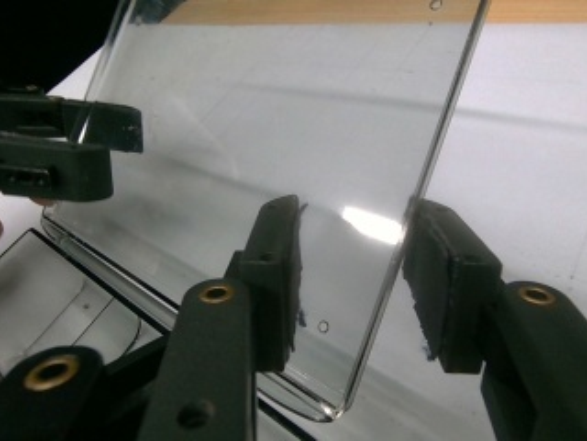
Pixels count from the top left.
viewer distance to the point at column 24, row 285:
0.25 m
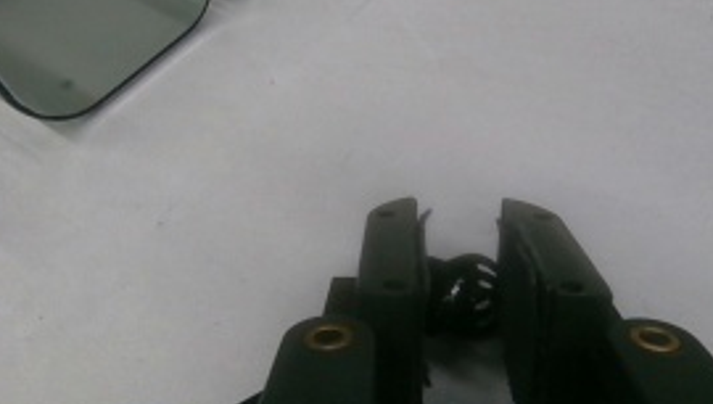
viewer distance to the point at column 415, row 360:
0.07 m
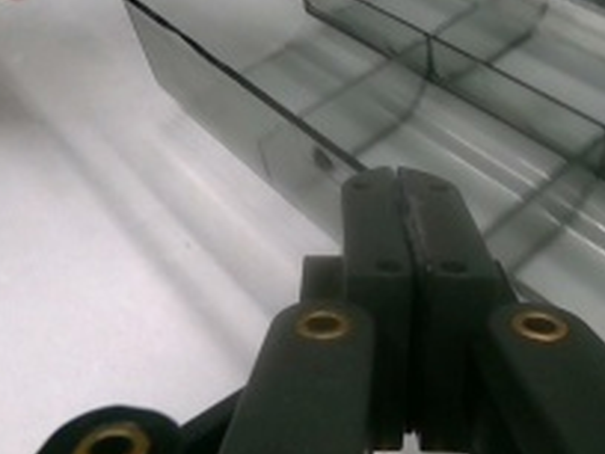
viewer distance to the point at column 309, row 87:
0.21 m
